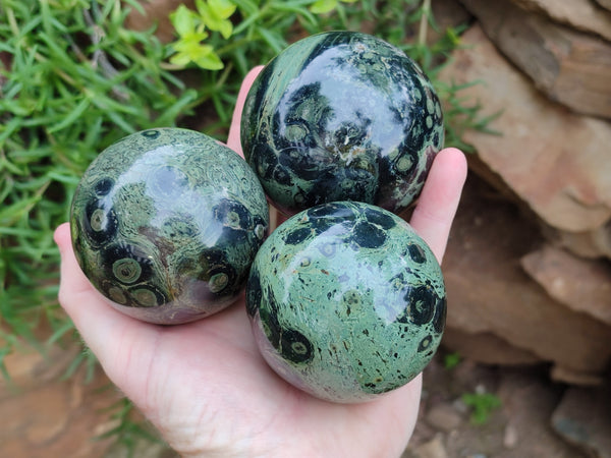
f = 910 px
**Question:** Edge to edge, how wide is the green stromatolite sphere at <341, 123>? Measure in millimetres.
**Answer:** Maybe 65mm.

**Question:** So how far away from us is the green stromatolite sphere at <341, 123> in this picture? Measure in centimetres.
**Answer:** I'd say 29.0cm.

